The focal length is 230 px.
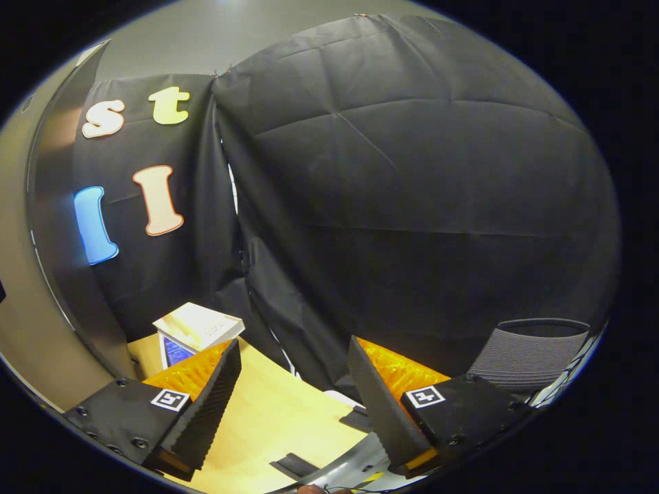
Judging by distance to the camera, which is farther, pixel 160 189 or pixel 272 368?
pixel 160 189

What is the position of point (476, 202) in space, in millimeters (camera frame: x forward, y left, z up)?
(384, -320, 107)

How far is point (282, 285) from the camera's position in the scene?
88.9 cm

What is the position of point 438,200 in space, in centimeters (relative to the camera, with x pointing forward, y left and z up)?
(42.5, -24.2, 11.5)

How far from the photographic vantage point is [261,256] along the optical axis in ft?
2.96

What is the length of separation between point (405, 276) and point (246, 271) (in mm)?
715

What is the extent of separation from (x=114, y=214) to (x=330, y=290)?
82.6cm

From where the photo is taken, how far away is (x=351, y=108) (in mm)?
452

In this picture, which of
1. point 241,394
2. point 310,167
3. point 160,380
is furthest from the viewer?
point 310,167

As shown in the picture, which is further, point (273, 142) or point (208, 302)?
point (208, 302)

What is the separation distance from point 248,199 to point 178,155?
395 millimetres

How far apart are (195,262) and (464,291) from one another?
38.84 inches

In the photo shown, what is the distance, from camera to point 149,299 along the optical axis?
0.60m

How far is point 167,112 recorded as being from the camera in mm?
571

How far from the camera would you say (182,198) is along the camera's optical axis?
73.7 cm

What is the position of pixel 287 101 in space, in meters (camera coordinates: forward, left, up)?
(0.534, 0.106, 0.519)

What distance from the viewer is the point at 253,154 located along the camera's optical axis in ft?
2.31

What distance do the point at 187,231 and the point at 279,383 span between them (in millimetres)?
750

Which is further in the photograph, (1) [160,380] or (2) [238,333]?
(2) [238,333]

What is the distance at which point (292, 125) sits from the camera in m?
0.56

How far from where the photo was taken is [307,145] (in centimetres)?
55.4

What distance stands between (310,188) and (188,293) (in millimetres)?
711

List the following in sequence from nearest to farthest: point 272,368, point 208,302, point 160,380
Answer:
point 160,380 < point 272,368 < point 208,302
